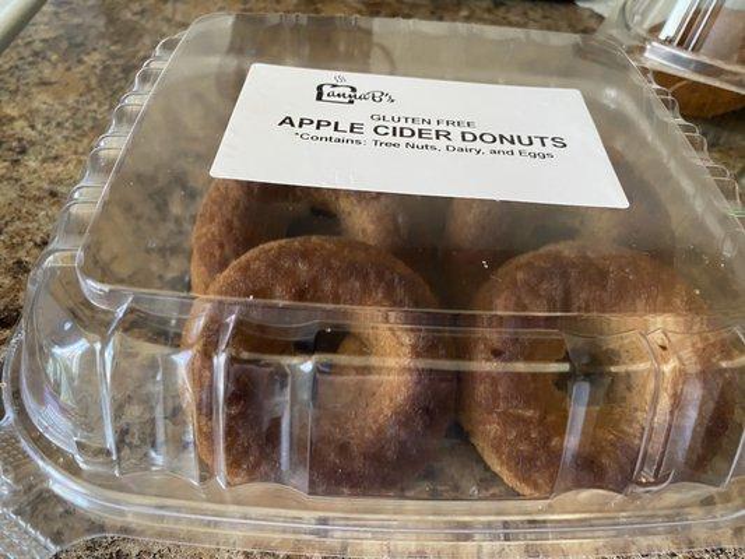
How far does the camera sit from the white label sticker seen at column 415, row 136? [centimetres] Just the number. 35.6
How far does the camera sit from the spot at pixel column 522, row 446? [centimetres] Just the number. 31.4
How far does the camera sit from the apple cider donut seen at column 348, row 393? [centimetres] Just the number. 30.8
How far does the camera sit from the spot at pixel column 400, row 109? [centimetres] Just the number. 36.9
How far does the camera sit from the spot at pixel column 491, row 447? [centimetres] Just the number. 31.7
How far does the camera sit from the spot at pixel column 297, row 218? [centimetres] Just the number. 33.8
